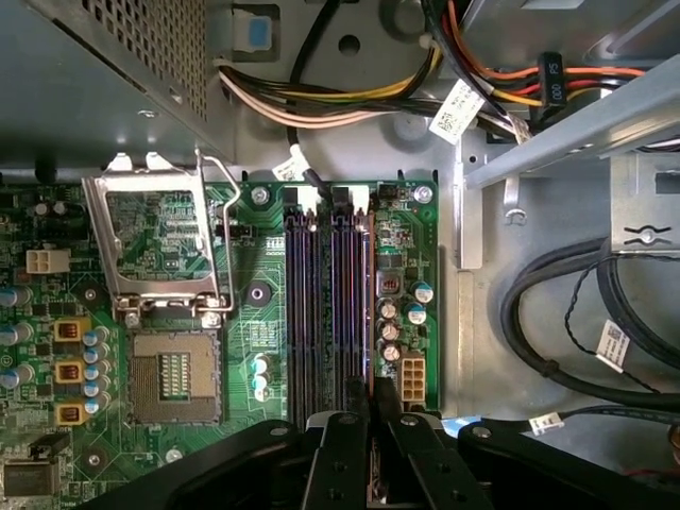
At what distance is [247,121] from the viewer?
19.3cm

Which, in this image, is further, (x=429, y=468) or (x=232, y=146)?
(x=232, y=146)

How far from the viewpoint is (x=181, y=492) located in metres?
0.08

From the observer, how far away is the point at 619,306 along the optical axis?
17.2cm

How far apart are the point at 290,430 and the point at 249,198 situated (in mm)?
111

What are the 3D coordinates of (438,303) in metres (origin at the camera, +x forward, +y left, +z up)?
(0.192, -0.045, -0.020)

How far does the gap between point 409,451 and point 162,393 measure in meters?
0.13

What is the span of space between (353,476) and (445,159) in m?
0.15

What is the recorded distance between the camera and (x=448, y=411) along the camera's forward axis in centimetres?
20.0

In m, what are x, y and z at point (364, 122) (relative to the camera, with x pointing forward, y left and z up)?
(0.194, -0.011, 0.064)

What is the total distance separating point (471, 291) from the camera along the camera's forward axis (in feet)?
0.66

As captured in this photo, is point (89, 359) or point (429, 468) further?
point (89, 359)

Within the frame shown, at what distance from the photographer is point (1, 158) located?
0.17m

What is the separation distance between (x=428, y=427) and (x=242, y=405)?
0.339ft

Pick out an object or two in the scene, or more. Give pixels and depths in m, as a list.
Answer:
- ram (367,319): 0.177 m
- processor socket (175,377): 0.186 m

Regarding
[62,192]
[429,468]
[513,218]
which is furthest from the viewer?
[62,192]

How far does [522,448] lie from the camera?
3.80 inches

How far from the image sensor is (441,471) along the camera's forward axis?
87 millimetres
